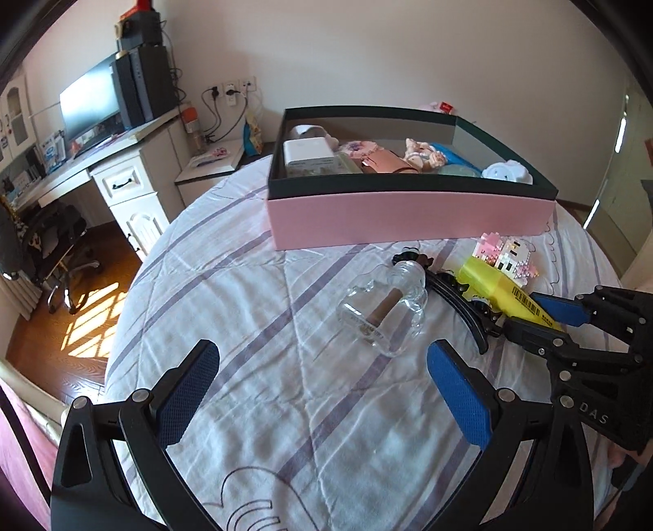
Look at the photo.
depth of the black hair clip at (456, 295)
Answer: 14.4 centimetres
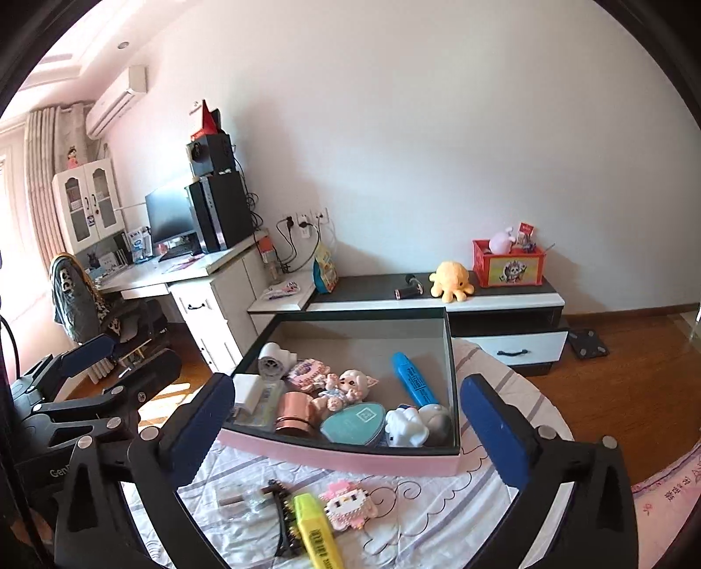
depth of the teal case at (353, 423)
Answer: 25.7 centimetres
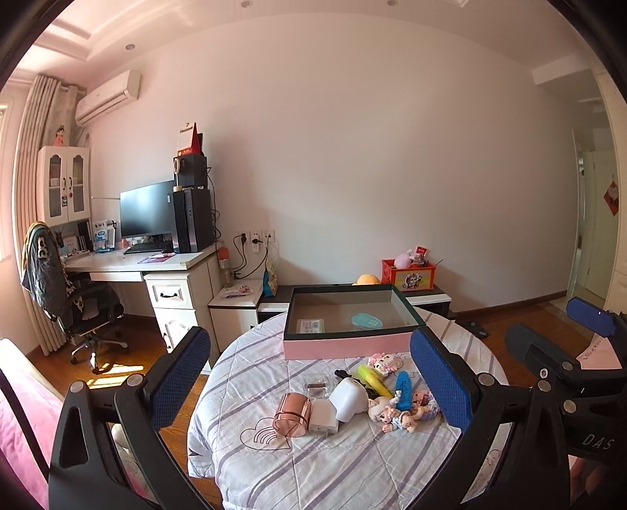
depth of the rose-gold cylinder at (292, 414)
Answer: 26.1 centimetres
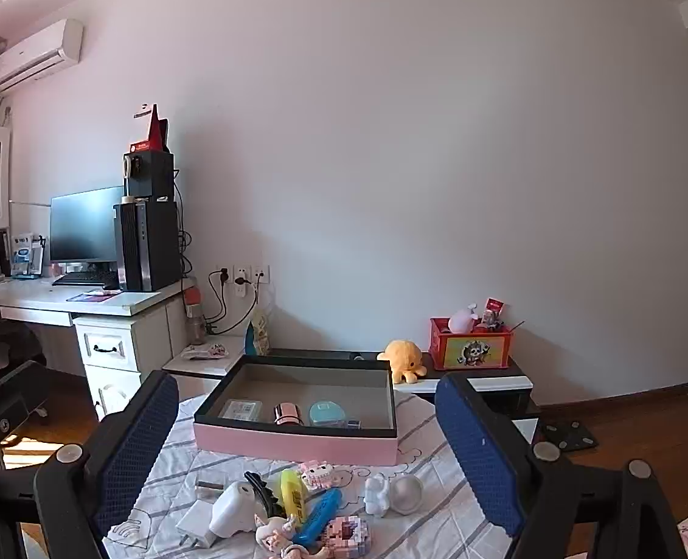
depth of the crate at (472, 351)
Answer: 143.5 centimetres
